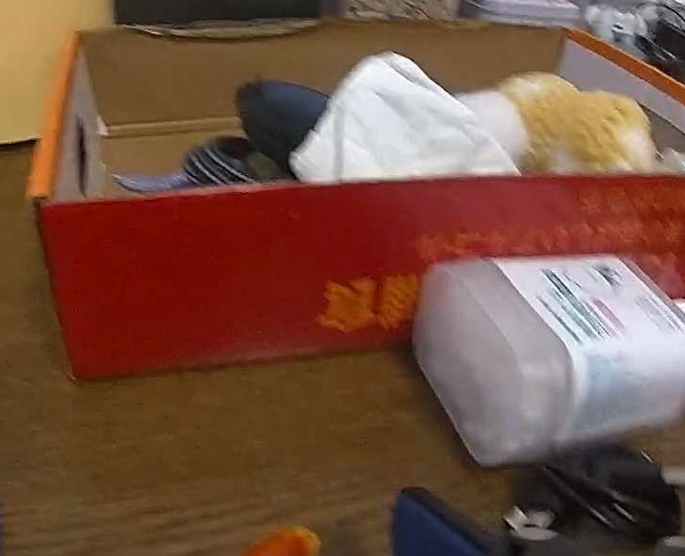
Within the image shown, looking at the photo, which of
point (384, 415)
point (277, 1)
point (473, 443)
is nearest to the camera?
point (473, 443)

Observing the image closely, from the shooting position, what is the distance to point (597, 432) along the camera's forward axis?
206 millimetres

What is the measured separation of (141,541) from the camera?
0.587 feet

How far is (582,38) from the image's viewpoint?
0.44 m

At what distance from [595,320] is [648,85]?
0.796ft

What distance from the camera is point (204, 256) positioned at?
211 mm

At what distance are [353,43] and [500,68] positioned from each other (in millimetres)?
106

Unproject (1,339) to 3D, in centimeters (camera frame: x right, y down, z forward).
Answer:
(-12.8, 2.3, 24.5)

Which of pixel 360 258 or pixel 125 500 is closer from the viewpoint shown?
pixel 125 500

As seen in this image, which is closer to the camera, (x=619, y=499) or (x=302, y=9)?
(x=619, y=499)

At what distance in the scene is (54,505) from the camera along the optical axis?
0.607ft

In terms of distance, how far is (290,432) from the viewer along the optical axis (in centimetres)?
22.0

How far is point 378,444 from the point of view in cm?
21.8

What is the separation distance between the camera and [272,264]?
0.721 ft

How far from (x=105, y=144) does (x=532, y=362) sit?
0.30 m

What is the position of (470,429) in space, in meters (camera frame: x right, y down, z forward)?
(0.040, 0.045, 0.210)

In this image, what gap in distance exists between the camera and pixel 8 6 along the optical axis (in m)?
0.36

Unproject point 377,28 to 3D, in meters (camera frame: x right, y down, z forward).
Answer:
(0.026, -0.154, 0.420)

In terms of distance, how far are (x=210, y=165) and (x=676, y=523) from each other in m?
0.21

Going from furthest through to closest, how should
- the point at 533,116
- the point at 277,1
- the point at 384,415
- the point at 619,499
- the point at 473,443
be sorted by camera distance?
the point at 277,1 → the point at 533,116 → the point at 384,415 → the point at 473,443 → the point at 619,499

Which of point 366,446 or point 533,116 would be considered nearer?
point 366,446

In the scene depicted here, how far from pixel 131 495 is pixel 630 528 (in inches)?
5.63

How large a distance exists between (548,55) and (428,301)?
0.989 ft
